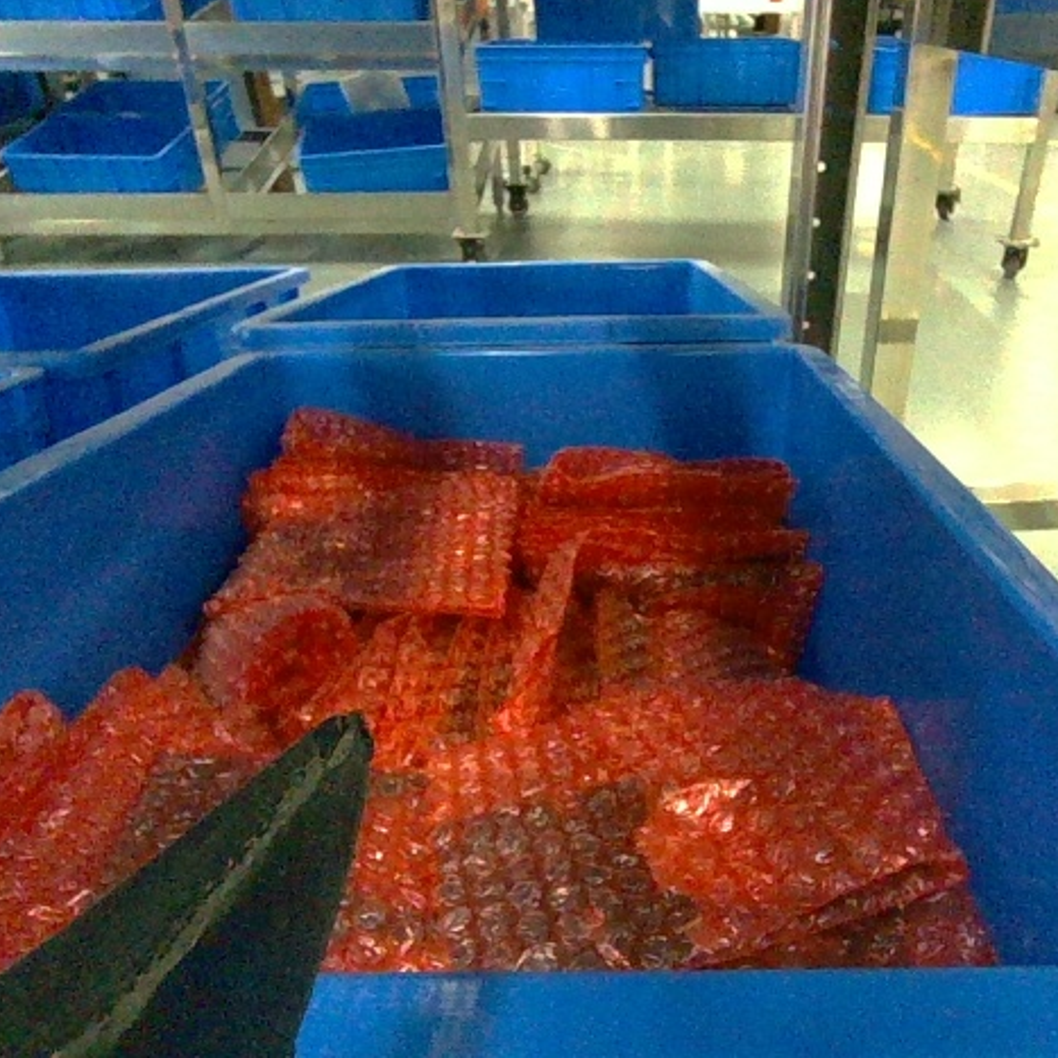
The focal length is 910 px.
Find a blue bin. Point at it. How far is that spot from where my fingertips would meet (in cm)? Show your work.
Where the fingertips would meet: at (726, 738), depth ≈ 10.1 cm
Blue bin: at (506, 300), depth ≈ 99.9 cm
Forward = object depth − fingertip depth = 99.9 − 10.1 = 89.8 cm
Right of the fingertips ≈ -16.1 cm
Down from the fingertips ≈ -27.8 cm
Distance = √(forward² + right² + down²) = √(89.8² + (-16.1)² + (-27.8)²) = 95.4 cm
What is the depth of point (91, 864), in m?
0.232
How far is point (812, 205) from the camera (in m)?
0.796
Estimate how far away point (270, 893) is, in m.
0.078
